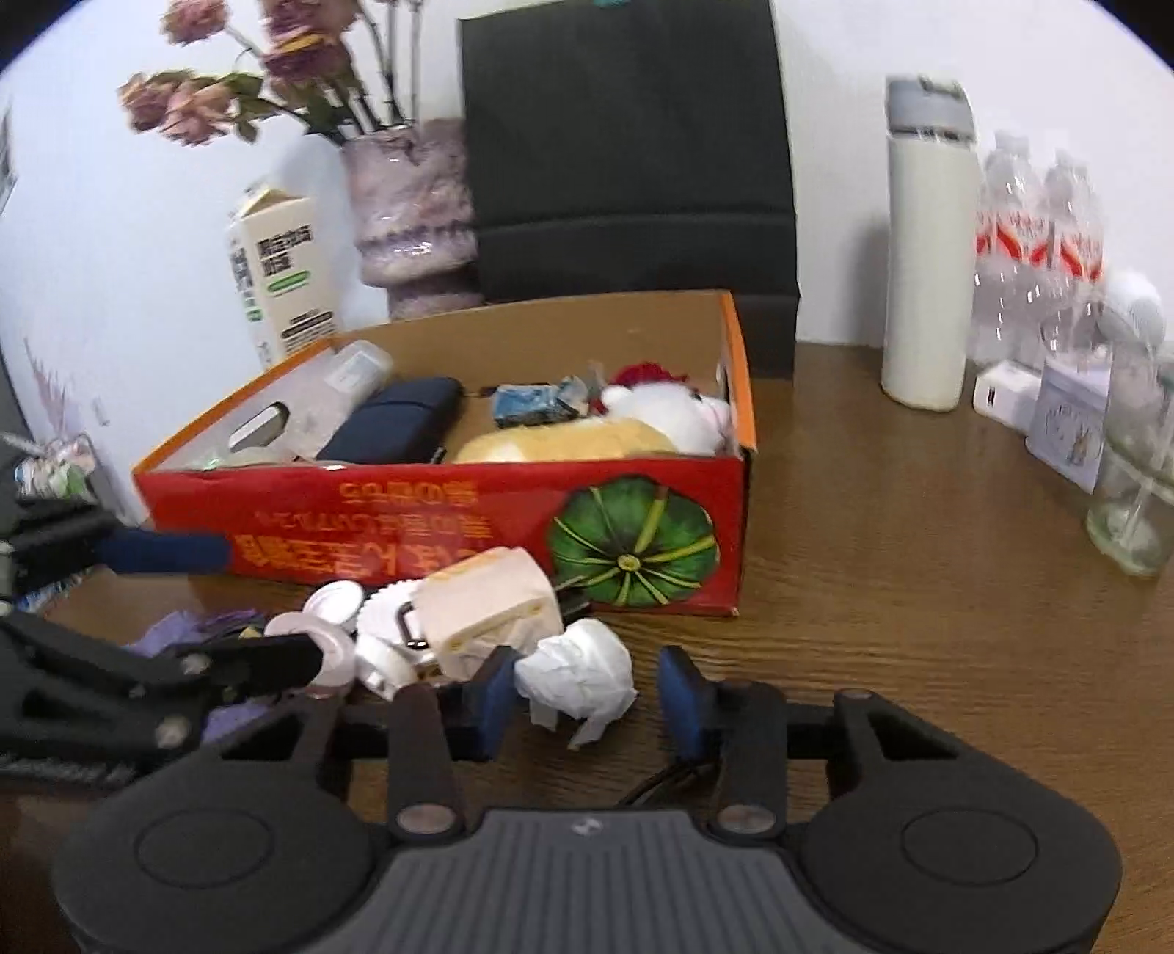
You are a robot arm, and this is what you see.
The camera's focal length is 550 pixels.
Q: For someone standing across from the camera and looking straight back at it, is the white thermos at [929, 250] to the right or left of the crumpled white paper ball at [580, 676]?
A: Left.
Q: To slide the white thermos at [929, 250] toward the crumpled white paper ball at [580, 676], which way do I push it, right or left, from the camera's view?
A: Left.
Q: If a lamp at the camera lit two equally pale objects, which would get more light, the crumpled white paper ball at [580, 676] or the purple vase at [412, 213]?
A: The crumpled white paper ball.
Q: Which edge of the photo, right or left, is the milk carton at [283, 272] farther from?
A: Right.
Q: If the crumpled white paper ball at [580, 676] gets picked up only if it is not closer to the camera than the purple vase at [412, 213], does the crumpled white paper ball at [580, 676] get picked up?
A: No.
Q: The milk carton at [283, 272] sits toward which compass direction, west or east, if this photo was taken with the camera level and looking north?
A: West.
